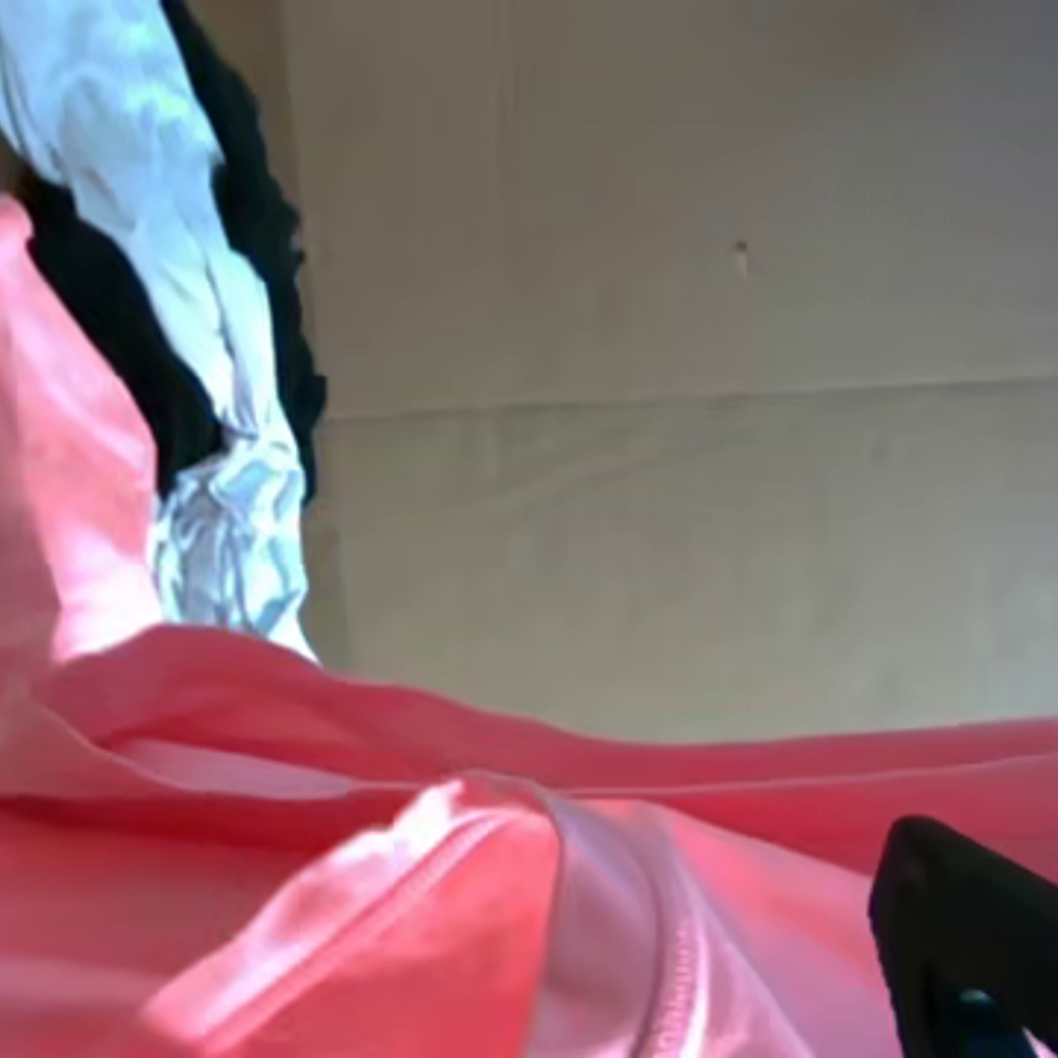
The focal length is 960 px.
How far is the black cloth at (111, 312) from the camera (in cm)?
47.9
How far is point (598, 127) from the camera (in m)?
0.765
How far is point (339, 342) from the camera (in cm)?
86.6
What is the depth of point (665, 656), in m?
0.888
